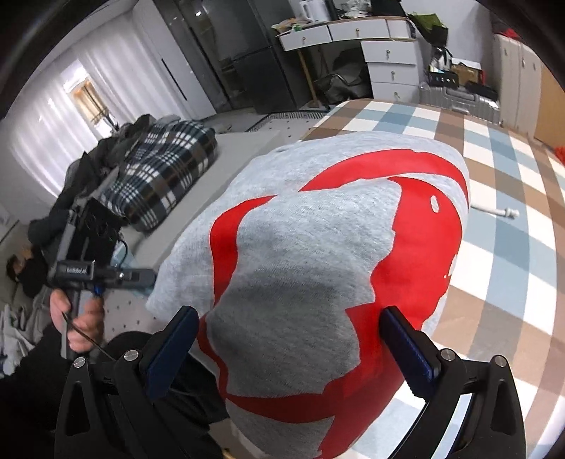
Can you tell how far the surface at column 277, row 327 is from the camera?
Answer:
4.4 in
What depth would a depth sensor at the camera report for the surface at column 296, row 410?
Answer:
3.7 in
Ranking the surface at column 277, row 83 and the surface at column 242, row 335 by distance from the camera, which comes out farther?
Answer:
the surface at column 277, row 83
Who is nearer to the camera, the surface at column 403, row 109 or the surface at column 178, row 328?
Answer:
the surface at column 178, row 328
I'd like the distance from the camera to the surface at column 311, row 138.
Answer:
16.4 in
